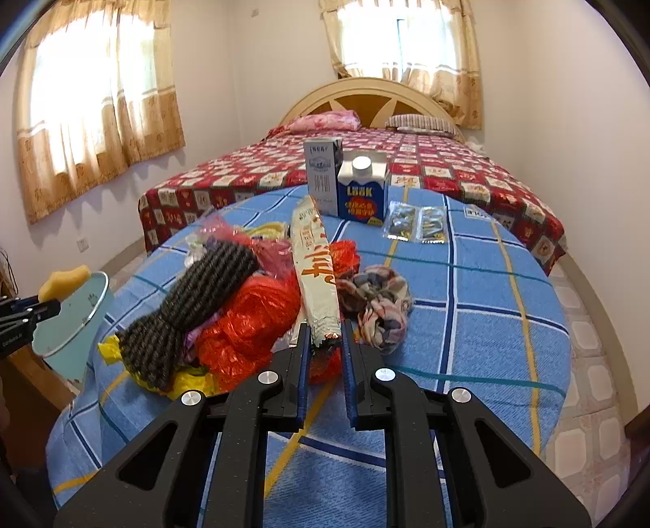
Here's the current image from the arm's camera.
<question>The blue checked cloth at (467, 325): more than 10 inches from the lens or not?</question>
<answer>Nope.</answer>
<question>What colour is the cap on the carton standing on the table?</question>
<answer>White</answer>
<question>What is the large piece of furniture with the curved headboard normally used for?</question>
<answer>It is used for sleeping or resting.</answer>
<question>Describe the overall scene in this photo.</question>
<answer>A black two-jawed gripper holds a long wrapper over a round table draped with a blue striped cloth in a bedroom. The table holds crumpled plastic bags, a dark knitted item, a bunched-up cloth, a carton and a small packet. Behind it are a bed with a patterned red and white cover and two curtained windows.</answer>
